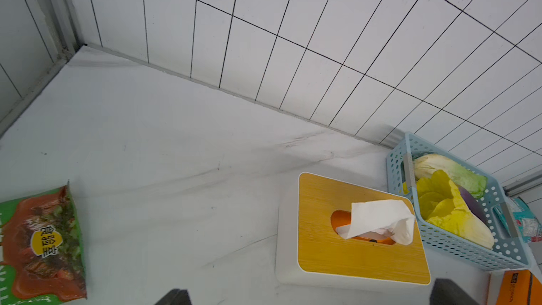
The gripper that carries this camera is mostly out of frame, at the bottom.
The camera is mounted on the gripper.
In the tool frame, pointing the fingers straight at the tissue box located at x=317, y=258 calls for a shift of 2.5 centimetres to the right and 14.3 centimetres down.
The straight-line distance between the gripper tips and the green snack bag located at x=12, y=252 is 30.7 centimetres.
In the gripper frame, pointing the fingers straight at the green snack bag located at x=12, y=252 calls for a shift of 27.3 centimetres to the left and 9.0 centimetres down.
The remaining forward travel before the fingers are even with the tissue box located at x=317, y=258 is 14.8 centimetres.
